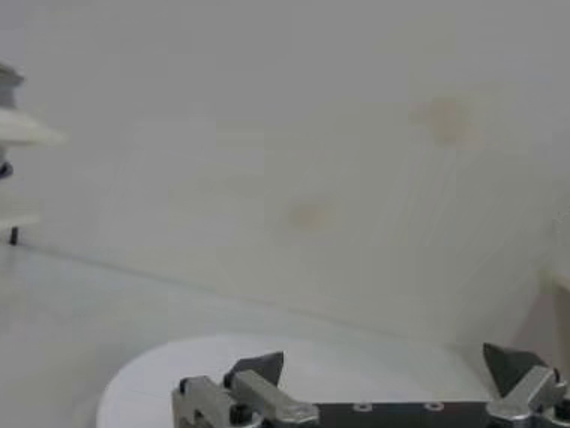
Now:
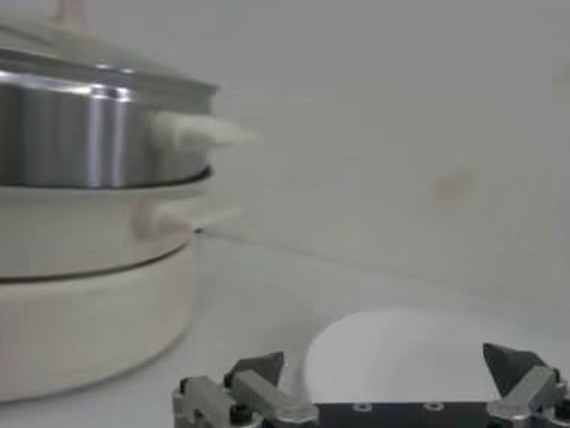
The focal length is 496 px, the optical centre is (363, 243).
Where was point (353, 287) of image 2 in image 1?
[191, 312]
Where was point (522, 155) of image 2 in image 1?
[374, 188]
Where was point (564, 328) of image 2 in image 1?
[405, 358]
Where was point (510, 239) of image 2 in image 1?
[360, 269]
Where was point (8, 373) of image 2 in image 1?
out of view
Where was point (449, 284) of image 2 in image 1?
[297, 312]
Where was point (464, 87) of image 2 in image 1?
[320, 117]
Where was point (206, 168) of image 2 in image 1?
[1, 169]
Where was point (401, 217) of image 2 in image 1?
[251, 241]
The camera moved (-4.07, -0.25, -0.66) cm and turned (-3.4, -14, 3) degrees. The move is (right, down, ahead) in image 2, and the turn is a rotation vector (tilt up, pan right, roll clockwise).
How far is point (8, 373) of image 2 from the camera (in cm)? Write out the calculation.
Same point in image 1: out of view, so can't triangulate
Estimated depth ≈ 30.9 cm
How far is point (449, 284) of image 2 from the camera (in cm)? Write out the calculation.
Same point in image 1: (297, 312)
Lens distortion: small
Corrected for the turn = (297, 312) rotated by (3.4, 14, -3) degrees = (422, 282)
Parallax in x = 422 - 449 = -27 px
Pixels from centre = 422 - 363 = 59 px
Depth = (focal length × move right - pixels from centre × move ahead) / parallax = (496 × (-4.07) - 59 × (-0.66)) / (-27) = (-2018.72 - (-38.94)) / (-27) = -1979.78 / (-27) = 73.3 cm
